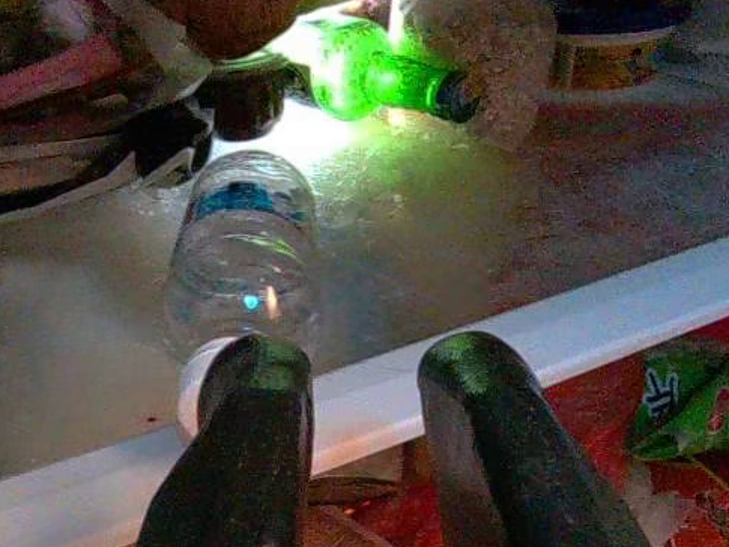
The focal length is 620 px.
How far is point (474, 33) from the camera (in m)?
0.373
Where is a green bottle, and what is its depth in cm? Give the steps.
Pixel: (358, 75)
Endpoints: (373, 110), (374, 23)
Apparent size = √((374 − 373)² + (110 − 23)²) = 87 px
Real size ≈ 5.7 cm
Depth = focal length × real size / apparent size = 620 × 5.7 / 87 = 40.6 cm
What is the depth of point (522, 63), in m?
0.379
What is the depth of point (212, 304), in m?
0.214
